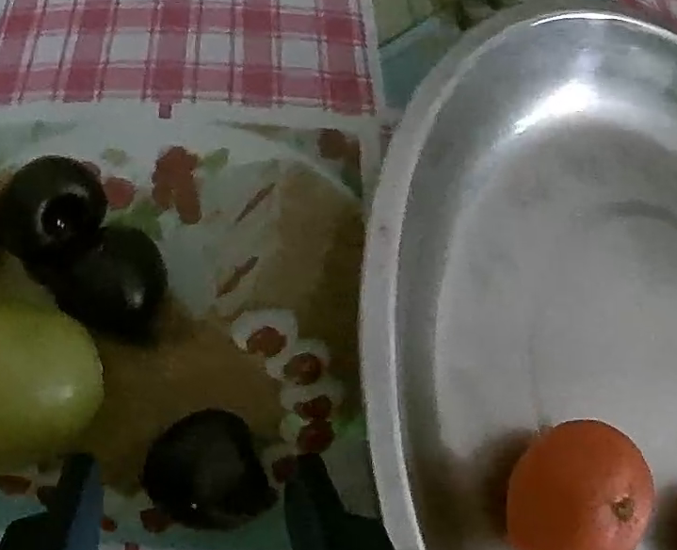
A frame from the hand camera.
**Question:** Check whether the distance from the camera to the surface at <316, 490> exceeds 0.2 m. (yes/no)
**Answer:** no

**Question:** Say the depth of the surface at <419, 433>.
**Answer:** Roughly 0.129 m from the viewpoint.

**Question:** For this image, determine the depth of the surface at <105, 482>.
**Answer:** Roughly 0.122 m from the viewpoint.

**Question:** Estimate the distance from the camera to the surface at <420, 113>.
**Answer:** The surface at <420, 113> sits about 0.132 m away.

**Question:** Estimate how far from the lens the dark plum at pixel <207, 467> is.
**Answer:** Looks like 0.113 m.

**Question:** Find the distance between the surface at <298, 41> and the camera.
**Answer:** It's about 0.170 m away.

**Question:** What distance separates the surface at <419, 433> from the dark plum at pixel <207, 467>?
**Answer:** They're about 0.049 m apart.

